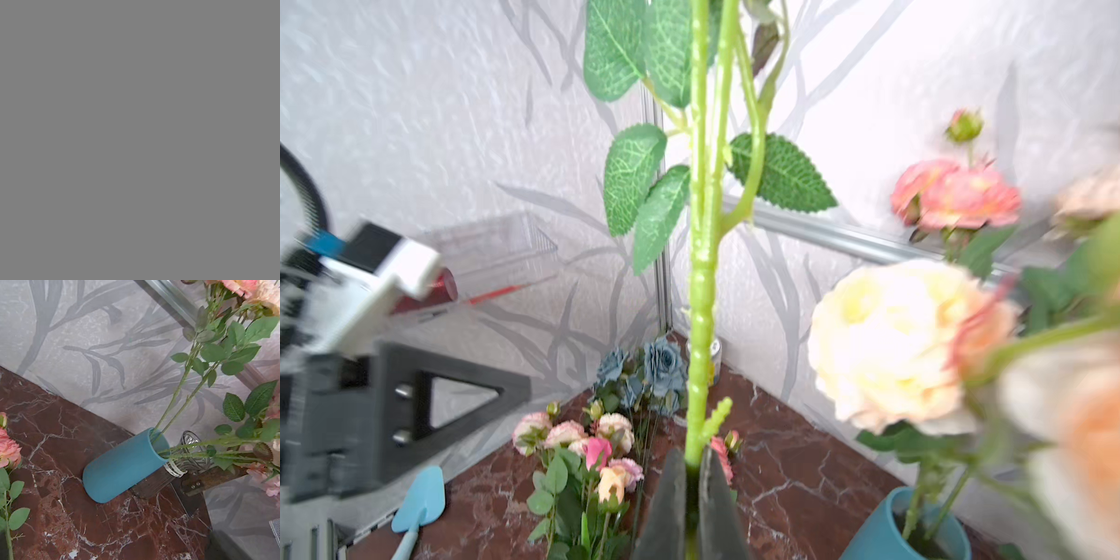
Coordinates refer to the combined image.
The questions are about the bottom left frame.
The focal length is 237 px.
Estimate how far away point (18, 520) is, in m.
0.40
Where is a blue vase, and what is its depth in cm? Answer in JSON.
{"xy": [124, 465], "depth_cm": 49.4}
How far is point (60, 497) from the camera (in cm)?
52.4
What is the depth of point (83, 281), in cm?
49.2
